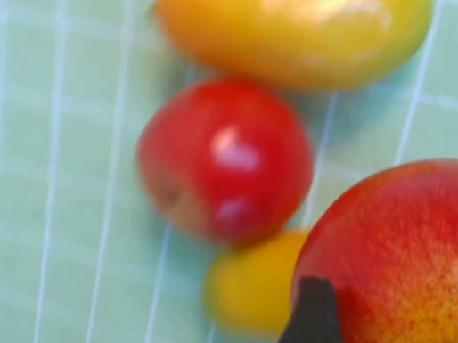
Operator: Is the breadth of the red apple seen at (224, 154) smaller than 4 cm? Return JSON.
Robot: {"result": false}
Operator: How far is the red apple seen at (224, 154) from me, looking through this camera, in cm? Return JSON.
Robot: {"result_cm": 22.2}
